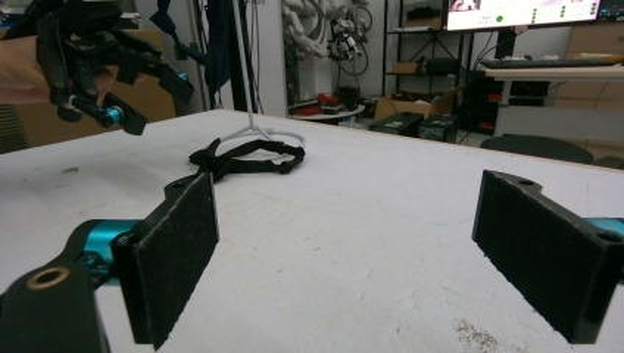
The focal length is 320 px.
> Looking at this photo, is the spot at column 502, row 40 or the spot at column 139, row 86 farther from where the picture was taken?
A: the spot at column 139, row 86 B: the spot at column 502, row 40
A
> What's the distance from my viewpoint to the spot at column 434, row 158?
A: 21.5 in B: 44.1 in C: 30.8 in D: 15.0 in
D
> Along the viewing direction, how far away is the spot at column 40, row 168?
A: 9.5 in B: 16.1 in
B
